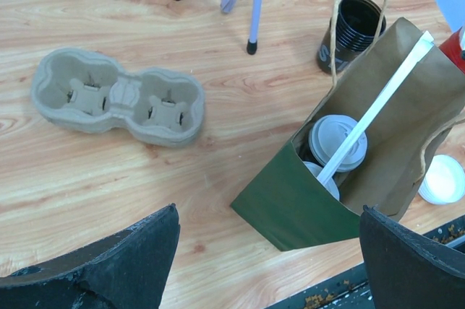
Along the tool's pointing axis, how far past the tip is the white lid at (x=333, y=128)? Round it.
~0.26 meters
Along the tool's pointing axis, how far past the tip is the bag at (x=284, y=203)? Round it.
~0.11 meters
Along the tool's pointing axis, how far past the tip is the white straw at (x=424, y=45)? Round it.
~0.24 meters
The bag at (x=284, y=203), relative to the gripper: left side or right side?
right
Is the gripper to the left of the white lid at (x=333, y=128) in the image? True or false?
true
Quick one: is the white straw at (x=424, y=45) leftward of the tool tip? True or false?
false
